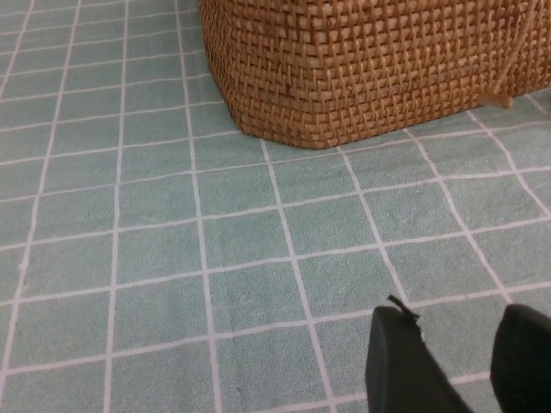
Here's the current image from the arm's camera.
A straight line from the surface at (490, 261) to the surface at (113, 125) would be 263 millimetres long.
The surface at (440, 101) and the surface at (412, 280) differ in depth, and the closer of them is the surface at (412, 280).
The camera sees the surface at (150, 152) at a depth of 349 millimetres.
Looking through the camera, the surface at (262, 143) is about 354 millimetres away.
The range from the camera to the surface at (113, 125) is 372 millimetres.
